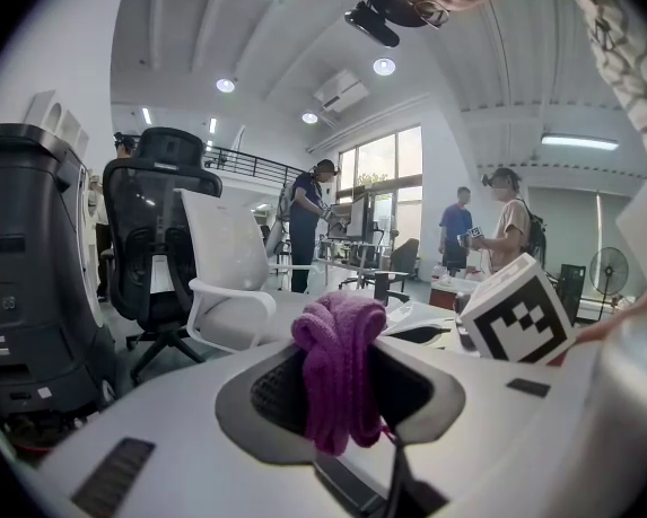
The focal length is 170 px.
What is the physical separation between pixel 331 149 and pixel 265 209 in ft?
10.806

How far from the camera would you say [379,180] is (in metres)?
4.683

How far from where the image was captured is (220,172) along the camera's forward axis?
4.206m

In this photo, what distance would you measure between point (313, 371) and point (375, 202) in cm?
536.1

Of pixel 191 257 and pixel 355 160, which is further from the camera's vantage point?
pixel 355 160

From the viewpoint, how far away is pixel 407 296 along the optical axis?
0.446 meters

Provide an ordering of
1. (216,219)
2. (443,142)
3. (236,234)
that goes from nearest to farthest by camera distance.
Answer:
(216,219) → (236,234) → (443,142)

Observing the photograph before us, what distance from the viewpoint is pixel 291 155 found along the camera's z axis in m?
5.447

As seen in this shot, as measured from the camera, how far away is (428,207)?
3.528 metres

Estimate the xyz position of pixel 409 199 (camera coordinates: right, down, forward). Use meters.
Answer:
(2.277, -1.599, 4.085)

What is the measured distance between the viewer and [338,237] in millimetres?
2025

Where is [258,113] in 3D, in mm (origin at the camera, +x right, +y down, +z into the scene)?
(-2166, -4659, 4309)

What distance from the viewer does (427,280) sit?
368.7cm

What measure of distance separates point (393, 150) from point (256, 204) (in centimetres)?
488.7

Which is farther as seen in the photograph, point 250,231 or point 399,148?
point 399,148

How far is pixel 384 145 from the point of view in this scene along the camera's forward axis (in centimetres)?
441.8

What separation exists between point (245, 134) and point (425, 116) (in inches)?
207.15

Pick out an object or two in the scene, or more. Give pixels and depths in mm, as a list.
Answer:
- purple cloth (339, 362): 74 mm
